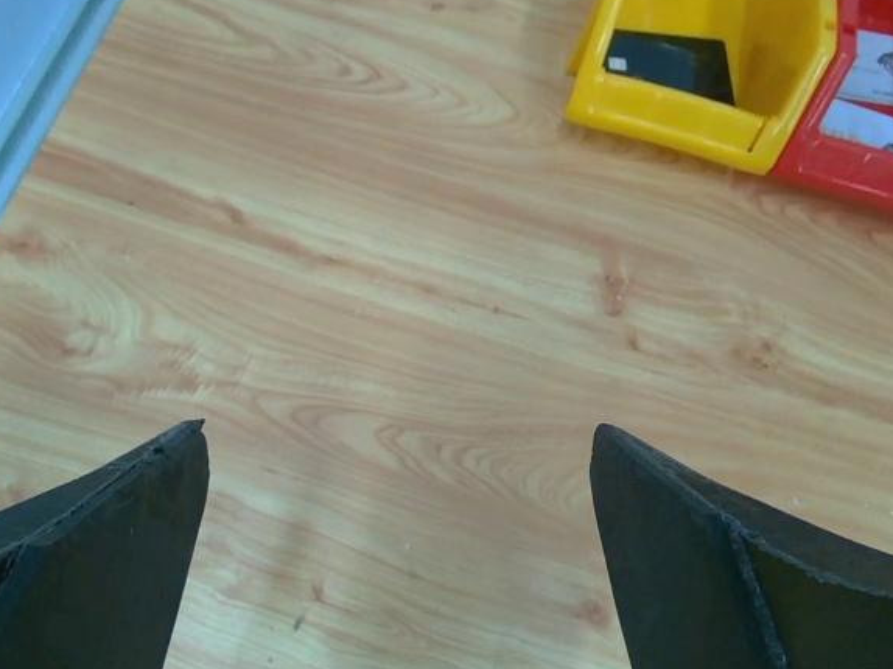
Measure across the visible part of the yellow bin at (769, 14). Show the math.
Real size ≈ 12.1 cm
Edges: (592, 18), (818, 82)
Size in the image = √((818 - 592)² + (82 - 18)²) = 235 px
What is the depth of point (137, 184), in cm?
36.1
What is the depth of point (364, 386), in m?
0.340
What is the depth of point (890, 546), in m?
0.344
